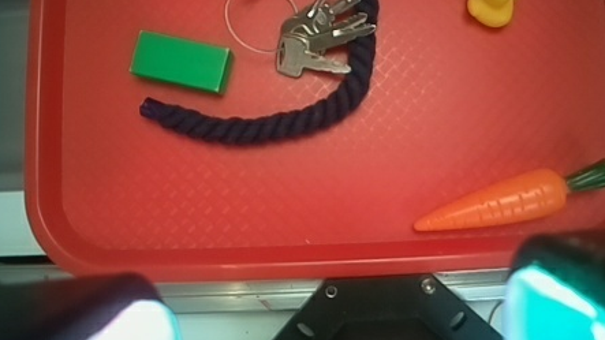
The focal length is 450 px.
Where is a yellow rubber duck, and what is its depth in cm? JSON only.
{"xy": [492, 3], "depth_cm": 29.3}
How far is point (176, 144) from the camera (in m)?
0.293
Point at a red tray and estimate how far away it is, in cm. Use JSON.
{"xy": [328, 232], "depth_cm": 29.3}
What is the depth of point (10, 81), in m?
0.295
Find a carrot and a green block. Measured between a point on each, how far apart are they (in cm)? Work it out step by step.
Carrot: at (500, 204), depth ≈ 27.8 cm
Green block: at (182, 63), depth ≈ 28.9 cm
Offset in the image plane ≈ 22.1 cm
Depth offset = 28.9 - 27.8 = 1.1 cm
Distance = √(offset in the image plane² + depth offset²) = √(22.1² + 1.1²) = 22.1 cm
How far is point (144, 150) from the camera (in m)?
0.292
